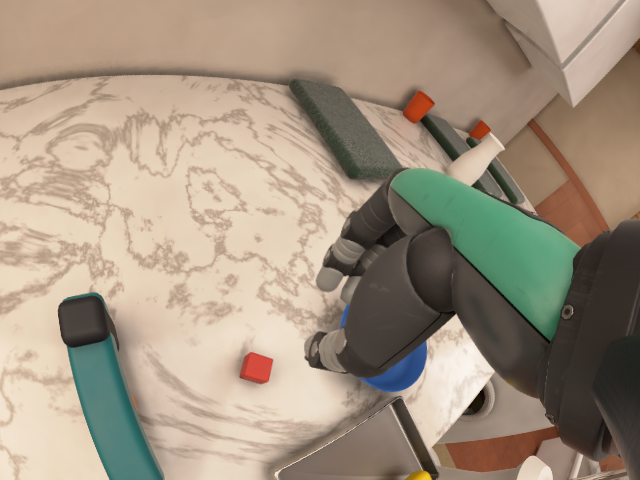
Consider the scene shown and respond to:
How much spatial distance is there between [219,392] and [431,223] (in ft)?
1.163

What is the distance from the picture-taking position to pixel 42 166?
343 millimetres

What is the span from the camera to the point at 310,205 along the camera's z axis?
23.56 inches

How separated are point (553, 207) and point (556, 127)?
0.703 meters

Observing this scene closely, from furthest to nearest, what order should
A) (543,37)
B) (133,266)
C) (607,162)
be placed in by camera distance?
(607,162) → (543,37) → (133,266)

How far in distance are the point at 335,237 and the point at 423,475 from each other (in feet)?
1.503

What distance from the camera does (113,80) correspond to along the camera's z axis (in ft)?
1.712

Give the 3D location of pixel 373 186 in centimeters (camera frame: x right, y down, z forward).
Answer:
(13.9, -13.9, 74.8)

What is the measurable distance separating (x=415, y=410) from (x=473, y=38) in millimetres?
1374

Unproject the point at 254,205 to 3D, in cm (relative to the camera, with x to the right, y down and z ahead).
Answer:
(-12.1, -6.4, 53.0)

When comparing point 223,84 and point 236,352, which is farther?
point 223,84

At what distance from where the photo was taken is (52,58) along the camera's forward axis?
395mm

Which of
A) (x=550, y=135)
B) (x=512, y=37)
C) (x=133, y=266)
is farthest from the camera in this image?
(x=550, y=135)

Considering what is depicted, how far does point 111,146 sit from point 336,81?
786 mm

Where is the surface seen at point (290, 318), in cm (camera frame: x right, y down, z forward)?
(-4.6, 12.2, 44.4)

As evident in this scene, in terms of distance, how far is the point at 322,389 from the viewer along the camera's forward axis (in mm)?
401

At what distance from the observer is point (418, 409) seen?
1.481ft

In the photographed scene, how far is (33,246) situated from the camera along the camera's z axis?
11.28 inches

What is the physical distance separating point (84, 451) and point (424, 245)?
1.367ft

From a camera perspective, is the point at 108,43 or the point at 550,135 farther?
the point at 550,135

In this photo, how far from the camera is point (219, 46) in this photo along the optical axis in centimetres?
64.3

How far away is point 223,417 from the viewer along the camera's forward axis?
1.040 feet

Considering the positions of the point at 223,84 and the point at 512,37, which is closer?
the point at 223,84
